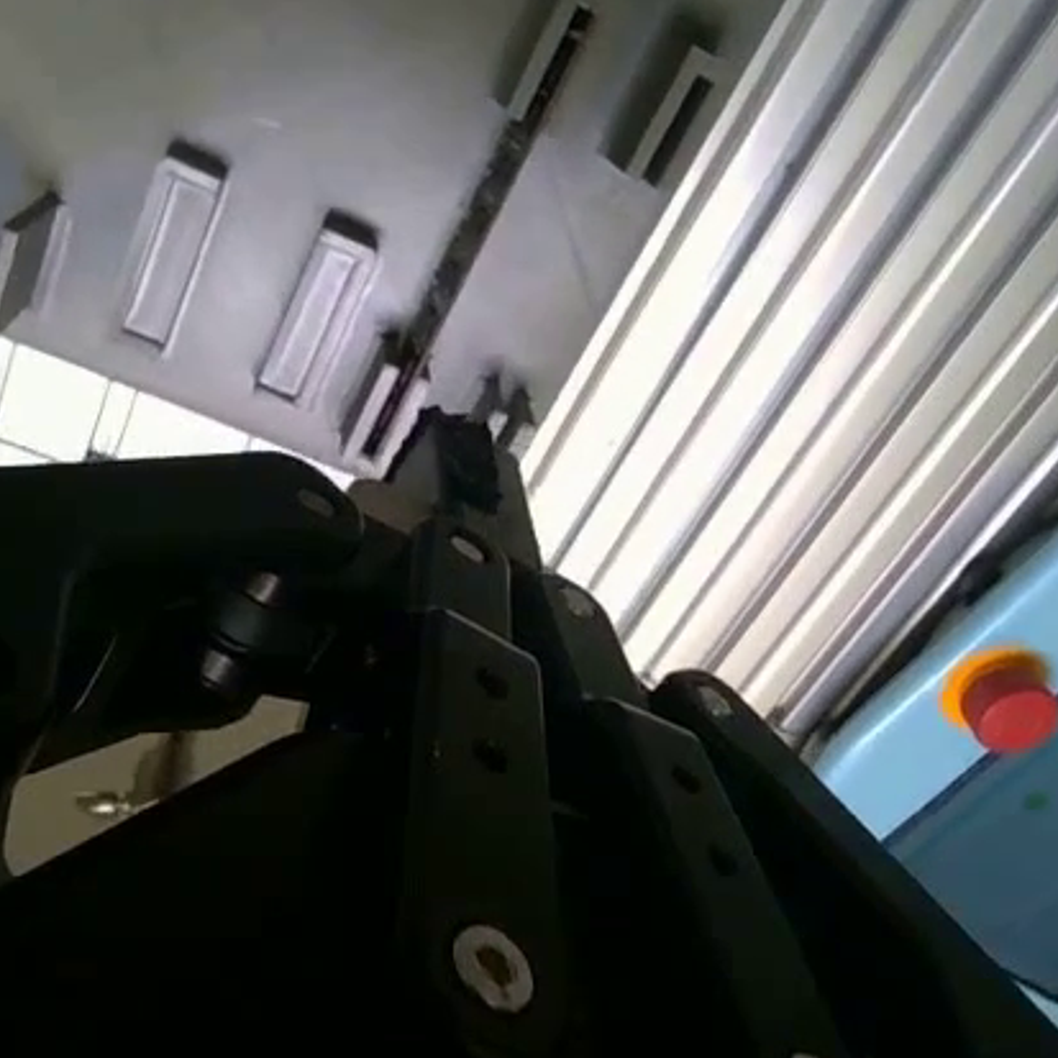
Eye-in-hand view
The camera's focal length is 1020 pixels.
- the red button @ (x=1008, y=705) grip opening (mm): 26
